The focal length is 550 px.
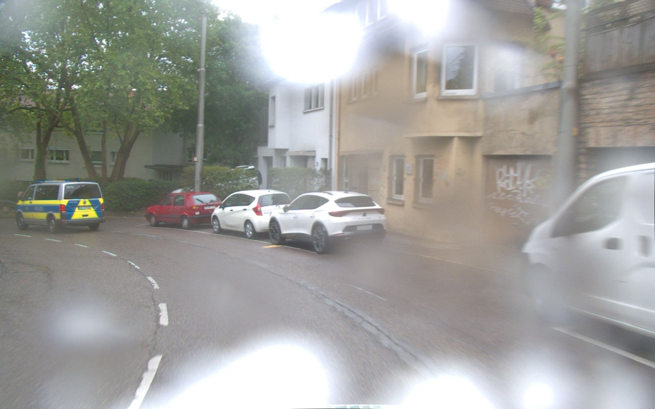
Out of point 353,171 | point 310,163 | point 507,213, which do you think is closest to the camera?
point 507,213

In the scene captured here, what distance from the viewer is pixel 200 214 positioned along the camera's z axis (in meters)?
21.6

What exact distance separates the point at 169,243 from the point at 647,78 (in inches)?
530

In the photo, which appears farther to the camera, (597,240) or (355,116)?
(355,116)

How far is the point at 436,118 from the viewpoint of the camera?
48.3 feet

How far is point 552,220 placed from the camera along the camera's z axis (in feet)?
22.2

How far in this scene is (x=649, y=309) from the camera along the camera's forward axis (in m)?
5.14

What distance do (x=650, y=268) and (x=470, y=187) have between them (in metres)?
9.71

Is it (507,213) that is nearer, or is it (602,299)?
(602,299)

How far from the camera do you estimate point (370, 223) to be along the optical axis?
13753mm

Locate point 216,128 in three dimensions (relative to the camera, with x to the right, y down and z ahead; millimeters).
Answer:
(-7848, -4666, 37111)

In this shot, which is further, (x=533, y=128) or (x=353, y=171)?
(x=353, y=171)

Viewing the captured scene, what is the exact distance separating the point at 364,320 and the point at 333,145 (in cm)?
1575

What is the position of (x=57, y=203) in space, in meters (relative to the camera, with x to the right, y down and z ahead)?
(-10.69, 0.08, 21.37)

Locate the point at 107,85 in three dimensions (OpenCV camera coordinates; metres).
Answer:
(-9.61, -4.69, 23.51)

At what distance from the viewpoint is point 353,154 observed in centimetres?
2004

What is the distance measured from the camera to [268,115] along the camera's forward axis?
31652 millimetres

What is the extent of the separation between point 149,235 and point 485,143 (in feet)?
41.3

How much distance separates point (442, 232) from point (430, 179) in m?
3.59

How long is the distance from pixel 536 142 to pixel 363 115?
8276mm

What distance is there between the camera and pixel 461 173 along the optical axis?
14.7 meters

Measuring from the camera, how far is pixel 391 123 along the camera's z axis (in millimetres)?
17926

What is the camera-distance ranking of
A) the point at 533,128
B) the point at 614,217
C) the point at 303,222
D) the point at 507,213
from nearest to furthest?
the point at 614,217 → the point at 533,128 → the point at 507,213 → the point at 303,222
